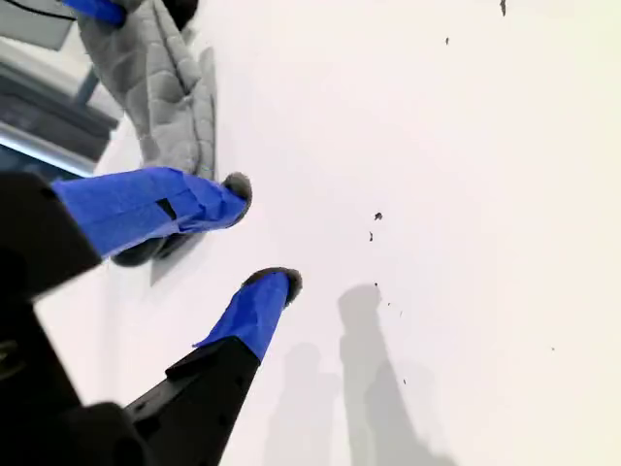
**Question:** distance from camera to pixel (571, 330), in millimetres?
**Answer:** approximately 114 millimetres

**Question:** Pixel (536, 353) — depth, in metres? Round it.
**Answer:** approximately 0.12 metres

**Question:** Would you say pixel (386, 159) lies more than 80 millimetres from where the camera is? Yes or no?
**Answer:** yes

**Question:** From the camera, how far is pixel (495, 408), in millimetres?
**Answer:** approximately 121 millimetres

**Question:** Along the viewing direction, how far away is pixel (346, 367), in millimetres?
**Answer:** approximately 165 millimetres

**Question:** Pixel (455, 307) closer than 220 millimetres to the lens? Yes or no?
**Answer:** yes

